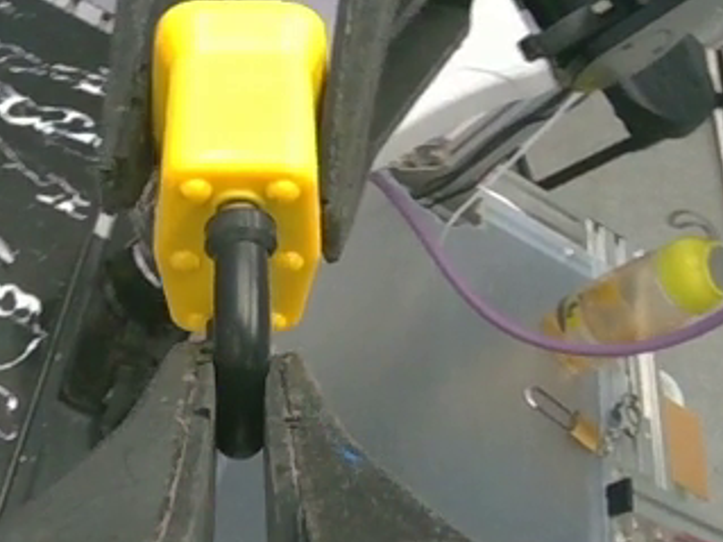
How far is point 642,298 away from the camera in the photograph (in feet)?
2.875

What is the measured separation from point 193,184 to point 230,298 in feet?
0.057

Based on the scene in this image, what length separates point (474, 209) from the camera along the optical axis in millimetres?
967

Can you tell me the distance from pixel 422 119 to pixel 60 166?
0.971 ft

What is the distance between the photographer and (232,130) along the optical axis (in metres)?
0.140

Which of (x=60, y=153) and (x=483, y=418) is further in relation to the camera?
(x=483, y=418)

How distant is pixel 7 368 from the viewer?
1.967 ft

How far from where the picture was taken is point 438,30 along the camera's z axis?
200 mm

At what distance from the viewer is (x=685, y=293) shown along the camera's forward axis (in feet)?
2.761

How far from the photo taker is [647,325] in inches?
34.95

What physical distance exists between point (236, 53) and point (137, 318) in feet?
1.776

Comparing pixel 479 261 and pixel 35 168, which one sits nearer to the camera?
pixel 35 168

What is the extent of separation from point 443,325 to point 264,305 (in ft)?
2.420

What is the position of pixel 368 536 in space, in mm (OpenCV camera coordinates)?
(0, 21, 79)

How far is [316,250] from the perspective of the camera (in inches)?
5.83

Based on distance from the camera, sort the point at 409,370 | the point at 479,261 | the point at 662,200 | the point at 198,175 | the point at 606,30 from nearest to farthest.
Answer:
the point at 198,175, the point at 606,30, the point at 409,370, the point at 479,261, the point at 662,200

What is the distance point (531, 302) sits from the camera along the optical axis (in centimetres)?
96.0

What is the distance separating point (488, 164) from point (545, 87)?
0.321m

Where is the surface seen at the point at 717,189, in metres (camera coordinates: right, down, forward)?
(1.036, -0.242, 3.000)

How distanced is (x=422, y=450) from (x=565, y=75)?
1.184 feet

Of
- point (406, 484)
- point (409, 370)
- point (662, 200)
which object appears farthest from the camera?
point (662, 200)

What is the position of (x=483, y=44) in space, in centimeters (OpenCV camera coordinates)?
(6.3, -12.0, 52.7)

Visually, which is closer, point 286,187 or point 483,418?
point 286,187
